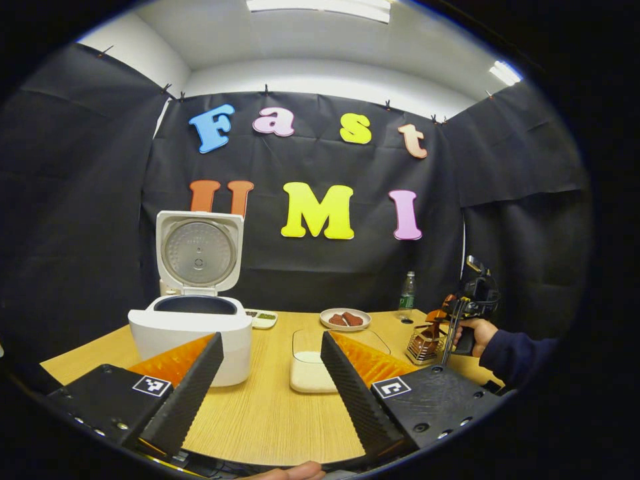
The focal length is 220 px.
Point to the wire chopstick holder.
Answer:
(420, 347)

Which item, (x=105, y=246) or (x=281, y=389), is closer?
(x=281, y=389)

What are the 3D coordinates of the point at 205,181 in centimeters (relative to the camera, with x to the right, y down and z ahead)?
(-54.5, -32.9, 88.7)

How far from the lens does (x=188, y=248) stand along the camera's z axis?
46.4 centimetres

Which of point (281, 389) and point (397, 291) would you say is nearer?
point (281, 389)

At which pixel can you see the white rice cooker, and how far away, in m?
(191,330), 0.241 m

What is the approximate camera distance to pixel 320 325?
695 millimetres

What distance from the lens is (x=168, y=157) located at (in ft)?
2.684

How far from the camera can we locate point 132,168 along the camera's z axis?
66.6cm

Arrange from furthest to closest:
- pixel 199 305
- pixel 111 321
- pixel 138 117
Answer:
pixel 138 117 → pixel 111 321 → pixel 199 305

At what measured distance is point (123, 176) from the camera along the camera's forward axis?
2.036ft

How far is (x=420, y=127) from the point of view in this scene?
3.396 feet

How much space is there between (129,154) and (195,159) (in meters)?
0.363

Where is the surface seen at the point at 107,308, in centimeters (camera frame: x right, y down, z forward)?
(-88.8, 34.2, 51.6)

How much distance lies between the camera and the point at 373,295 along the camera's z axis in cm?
98.3

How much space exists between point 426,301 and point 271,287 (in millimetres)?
811

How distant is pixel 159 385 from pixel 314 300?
92.3 centimetres

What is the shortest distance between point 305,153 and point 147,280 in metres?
1.074

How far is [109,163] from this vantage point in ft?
1.695
